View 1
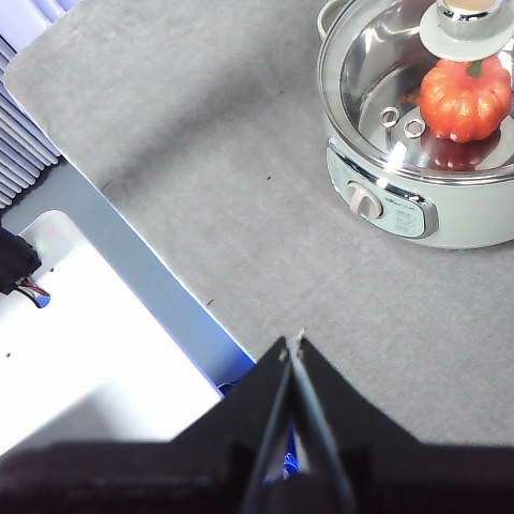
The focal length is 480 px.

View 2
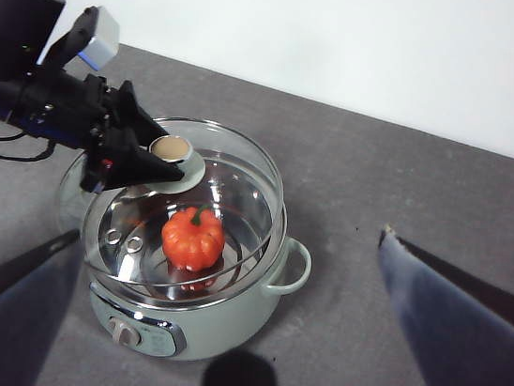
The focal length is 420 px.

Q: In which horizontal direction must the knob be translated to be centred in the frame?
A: Right
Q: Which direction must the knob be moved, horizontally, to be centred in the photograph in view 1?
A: Left
